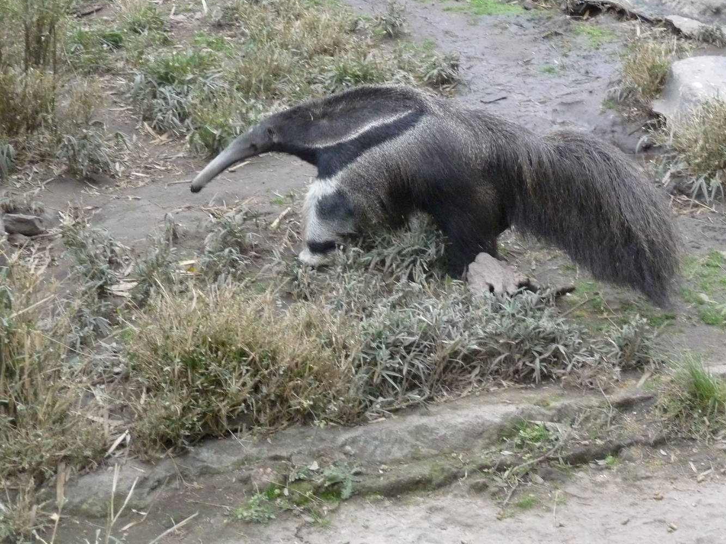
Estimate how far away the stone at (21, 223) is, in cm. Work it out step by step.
Endpoints: (3, 222), (45, 227)
Actual span ≈ 14.7 cm
Span in the image = √((45 − 3)² + (227 − 222)²) = 42 px
Focal length ≈ 2110 px
Distance from the camera = focal length × actual span / span in the image = 2110 × 14.7 / 42 = 738.5 cm
